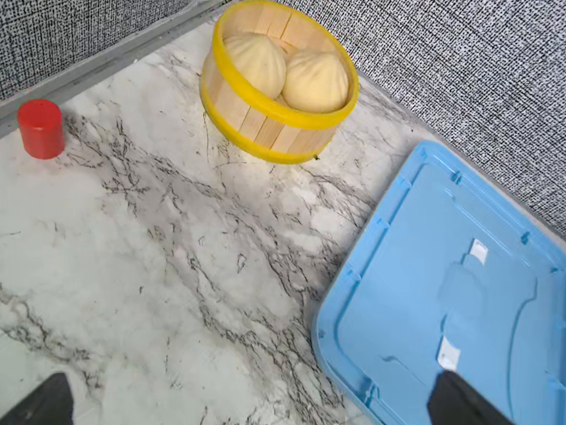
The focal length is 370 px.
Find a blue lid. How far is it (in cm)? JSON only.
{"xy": [454, 291], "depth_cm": 37.4}
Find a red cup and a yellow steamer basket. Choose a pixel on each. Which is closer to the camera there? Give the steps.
Red cup: at (40, 118), depth ≈ 27.2 cm
Yellow steamer basket: at (280, 133), depth ≈ 35.1 cm
Comparison: 27.2 < 35.1
Closer: red cup
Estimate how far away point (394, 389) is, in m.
0.297
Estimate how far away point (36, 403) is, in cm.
8.0
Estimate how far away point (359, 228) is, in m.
0.379
